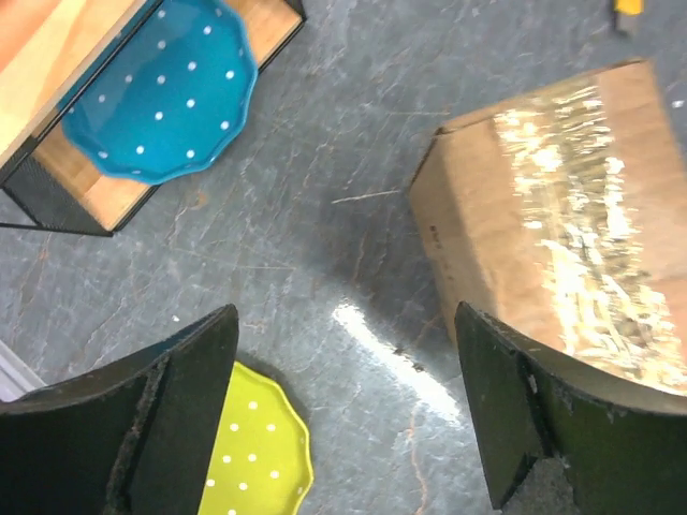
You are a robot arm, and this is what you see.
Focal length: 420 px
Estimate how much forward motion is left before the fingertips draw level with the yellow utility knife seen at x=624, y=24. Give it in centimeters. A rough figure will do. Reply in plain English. The forward distance from the fingertips along the gripper's axis to the yellow utility knife seen at x=624, y=24 is 35 centimeters.
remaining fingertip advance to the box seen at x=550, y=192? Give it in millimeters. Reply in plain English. Along where the gripper points, the separation between its tips and the box seen at x=550, y=192 is 65 millimeters.
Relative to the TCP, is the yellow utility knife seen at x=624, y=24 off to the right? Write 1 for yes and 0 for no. 1
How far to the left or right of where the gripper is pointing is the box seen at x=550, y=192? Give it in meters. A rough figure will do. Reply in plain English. I need to move sideways to line up with the box seen at x=550, y=192, and the move is 0.09 meters right.
